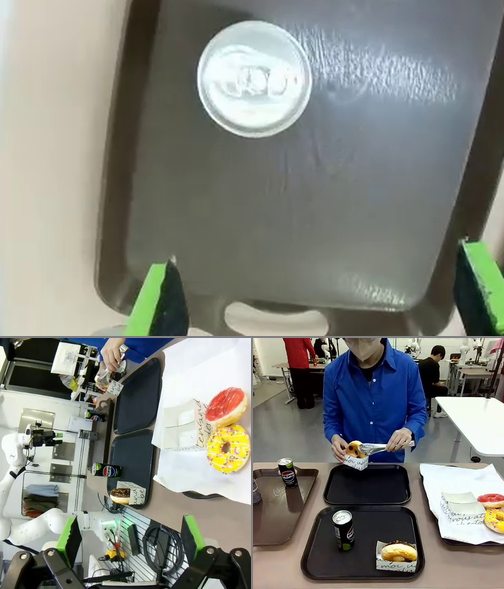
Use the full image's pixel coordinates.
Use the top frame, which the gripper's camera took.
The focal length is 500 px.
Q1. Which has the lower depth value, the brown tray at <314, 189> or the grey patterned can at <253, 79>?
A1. the grey patterned can

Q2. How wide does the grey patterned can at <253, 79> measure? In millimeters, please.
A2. 52 millimeters

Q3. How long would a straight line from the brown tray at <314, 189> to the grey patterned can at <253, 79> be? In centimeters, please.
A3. 16.2 centimeters

